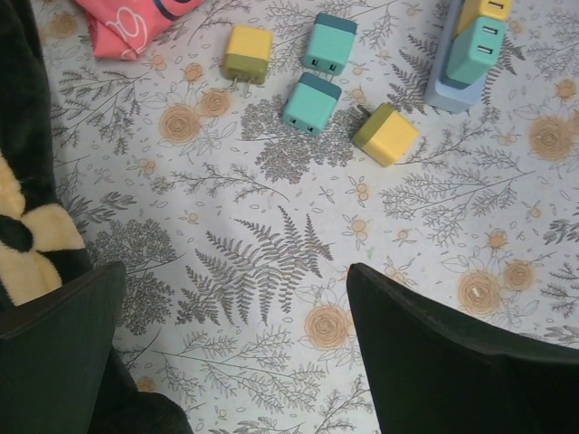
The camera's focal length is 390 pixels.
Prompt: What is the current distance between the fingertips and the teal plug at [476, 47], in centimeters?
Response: 30.0 centimetres

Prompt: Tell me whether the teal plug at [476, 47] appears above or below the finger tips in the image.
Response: above

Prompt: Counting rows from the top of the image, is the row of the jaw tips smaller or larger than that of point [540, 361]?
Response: smaller

